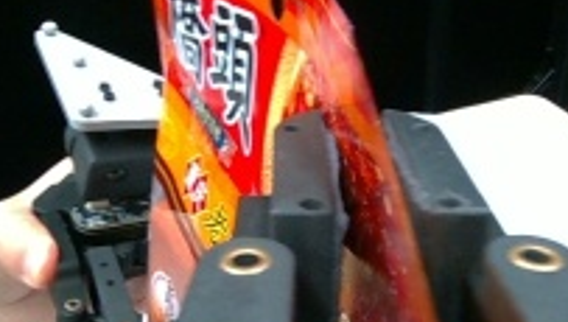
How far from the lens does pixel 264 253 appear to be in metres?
0.071

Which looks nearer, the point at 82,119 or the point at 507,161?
the point at 82,119

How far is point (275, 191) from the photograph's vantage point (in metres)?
0.081

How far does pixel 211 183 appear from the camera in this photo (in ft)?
0.544

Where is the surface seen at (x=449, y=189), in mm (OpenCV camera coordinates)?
(22, 4, 81)

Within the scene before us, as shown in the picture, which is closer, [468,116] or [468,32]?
[468,116]

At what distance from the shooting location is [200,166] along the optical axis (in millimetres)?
168

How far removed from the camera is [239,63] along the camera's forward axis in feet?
0.464

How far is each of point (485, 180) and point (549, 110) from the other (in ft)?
0.562

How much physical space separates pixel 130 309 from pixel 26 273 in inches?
1.72

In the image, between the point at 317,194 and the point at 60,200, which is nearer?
the point at 317,194

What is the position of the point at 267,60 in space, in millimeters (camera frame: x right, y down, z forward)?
(-4, -22, 133)

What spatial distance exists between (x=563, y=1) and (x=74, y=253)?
1.532 m

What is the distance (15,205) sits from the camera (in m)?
0.262

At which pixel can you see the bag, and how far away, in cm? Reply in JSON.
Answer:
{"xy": [228, 63], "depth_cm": 14.6}

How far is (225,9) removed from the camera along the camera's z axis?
0.140 meters

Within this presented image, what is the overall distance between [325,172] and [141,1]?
125.1 centimetres

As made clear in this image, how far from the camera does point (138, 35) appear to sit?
4.244 ft
